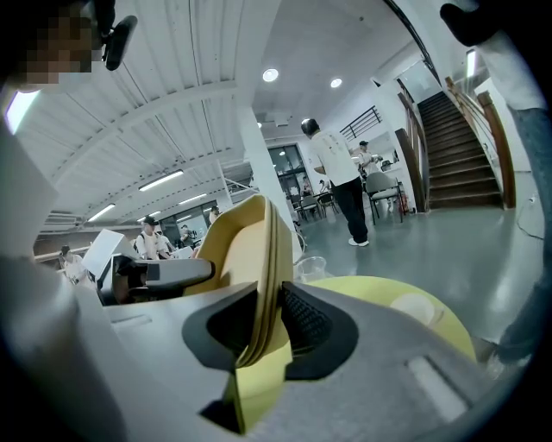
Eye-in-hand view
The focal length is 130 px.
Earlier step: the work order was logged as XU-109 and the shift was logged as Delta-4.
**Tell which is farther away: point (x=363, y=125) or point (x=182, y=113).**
Point (x=363, y=125)

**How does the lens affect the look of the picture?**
The wide-angle lens bends straight lines and leaves the corners dark.

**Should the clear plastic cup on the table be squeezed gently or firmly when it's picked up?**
Gently

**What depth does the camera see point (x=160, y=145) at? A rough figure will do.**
Roughly 6 feet

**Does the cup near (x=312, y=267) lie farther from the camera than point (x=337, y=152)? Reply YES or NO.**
NO

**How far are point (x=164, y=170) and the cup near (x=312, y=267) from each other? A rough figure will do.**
Roughly 12 feet

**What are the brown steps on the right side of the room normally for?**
Walking between floors

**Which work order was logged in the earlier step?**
XU-109

